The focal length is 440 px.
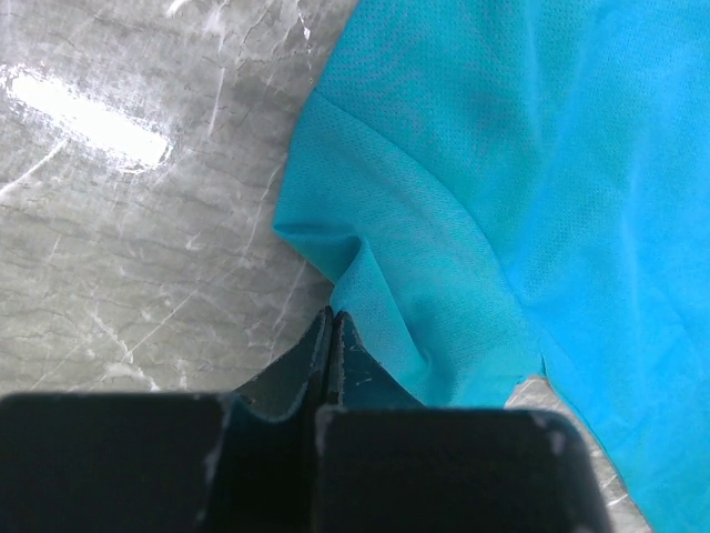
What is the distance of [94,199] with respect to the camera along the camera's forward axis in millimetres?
139

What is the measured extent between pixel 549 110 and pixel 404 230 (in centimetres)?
6.7

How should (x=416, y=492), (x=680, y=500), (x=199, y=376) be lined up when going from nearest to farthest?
(x=416, y=492)
(x=199, y=376)
(x=680, y=500)

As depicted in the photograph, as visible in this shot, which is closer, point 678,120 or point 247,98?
point 247,98

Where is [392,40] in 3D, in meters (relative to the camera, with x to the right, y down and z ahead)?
(0.012, -0.071, 0.134)

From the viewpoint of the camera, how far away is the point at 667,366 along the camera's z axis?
0.250 m

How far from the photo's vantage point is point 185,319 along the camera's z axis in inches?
6.60

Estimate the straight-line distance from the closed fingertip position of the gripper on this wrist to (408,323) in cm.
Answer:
4.1

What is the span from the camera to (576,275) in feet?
0.638

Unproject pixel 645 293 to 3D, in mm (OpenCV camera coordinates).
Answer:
(148, 12, 218)

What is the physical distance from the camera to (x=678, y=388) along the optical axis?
0.858 ft

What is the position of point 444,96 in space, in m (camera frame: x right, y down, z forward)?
(0.030, -0.057, 0.142)

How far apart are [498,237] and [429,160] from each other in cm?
4.6

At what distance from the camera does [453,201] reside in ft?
0.522

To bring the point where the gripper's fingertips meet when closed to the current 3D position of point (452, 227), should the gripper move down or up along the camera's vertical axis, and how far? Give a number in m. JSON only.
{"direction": "up", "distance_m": 0.033}

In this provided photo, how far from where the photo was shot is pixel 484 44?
13.6cm

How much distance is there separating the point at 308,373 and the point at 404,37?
4.17 inches

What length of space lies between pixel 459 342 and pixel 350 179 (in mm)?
82

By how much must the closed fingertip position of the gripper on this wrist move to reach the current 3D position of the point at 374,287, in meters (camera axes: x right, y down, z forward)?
(0.014, -0.011, 0.014)

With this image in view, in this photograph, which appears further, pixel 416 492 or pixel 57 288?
pixel 57 288

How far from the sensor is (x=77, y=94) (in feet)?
0.409

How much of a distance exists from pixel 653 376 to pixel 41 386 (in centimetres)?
30.7

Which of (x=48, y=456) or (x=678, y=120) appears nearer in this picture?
(x=48, y=456)

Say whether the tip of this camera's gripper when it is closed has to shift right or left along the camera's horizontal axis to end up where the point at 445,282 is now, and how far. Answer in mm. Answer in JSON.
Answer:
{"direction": "right", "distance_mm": 42}

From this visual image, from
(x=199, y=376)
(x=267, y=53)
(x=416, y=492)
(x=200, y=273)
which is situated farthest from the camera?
(x=199, y=376)

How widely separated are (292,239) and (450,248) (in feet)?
0.197

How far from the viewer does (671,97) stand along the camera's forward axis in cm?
17.0
